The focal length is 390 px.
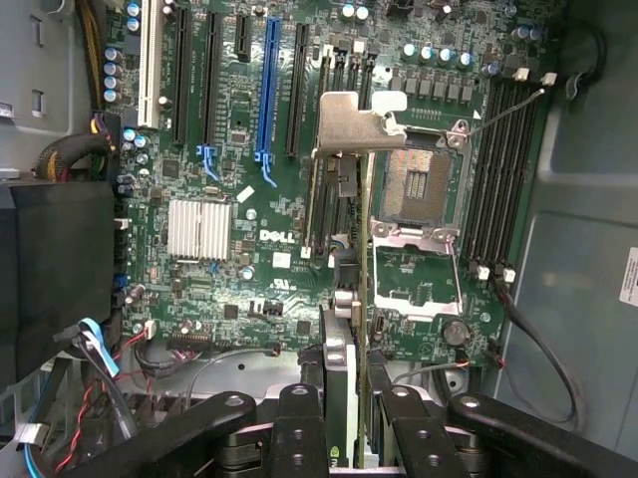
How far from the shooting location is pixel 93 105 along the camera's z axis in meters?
0.271

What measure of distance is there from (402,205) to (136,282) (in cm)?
21.3

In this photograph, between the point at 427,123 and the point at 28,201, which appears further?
the point at 427,123

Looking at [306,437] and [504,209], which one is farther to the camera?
[504,209]

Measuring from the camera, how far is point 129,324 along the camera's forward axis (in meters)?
0.308

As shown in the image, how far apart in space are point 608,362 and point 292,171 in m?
0.229

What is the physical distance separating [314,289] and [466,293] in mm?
122

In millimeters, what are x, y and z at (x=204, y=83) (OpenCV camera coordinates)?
(-80, -114, 276)

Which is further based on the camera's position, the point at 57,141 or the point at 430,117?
the point at 430,117

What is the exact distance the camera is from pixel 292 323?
1.030 ft

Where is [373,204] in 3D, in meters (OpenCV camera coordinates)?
(0.042, -0.030, 0.296)

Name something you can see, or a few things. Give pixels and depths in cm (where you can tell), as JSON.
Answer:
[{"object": "empty CPU socket", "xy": [413, 183], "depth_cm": 29.5}, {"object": "gpu", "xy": [345, 328]}]

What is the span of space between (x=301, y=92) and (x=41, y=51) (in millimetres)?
156

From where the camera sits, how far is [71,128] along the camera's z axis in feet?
0.833

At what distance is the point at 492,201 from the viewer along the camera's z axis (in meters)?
0.300

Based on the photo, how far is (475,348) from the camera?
325 mm

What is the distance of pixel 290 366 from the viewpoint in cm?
33.6

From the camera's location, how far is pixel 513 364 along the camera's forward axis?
30.4 cm
